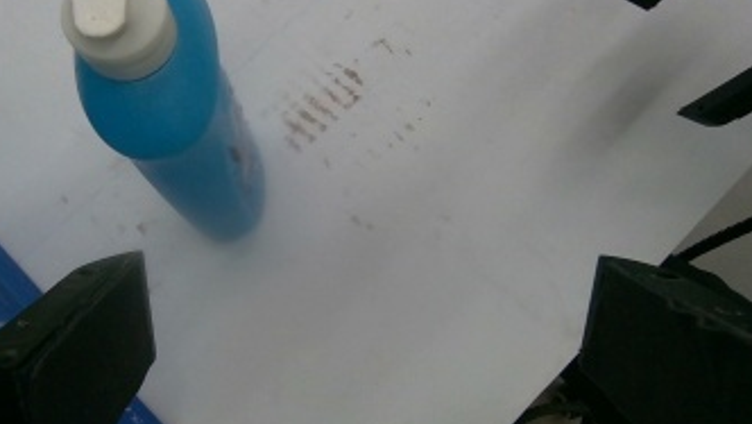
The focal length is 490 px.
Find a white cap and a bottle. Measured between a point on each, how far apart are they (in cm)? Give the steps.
White cap: pixel (118, 30), depth ≈ 14.0 cm
Bottle: pixel (164, 109), depth ≈ 16.8 cm
Gap in the image plane ≈ 1.6 cm
Depth gap = 16.8 − 14.0 = 2.8 cm
Distance = √(gap in the image plane² + depth gap²) = √(1.6² + 2.8²) = 3.2 cm
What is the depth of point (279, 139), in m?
0.34
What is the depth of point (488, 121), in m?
0.34
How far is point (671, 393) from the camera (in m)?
0.07
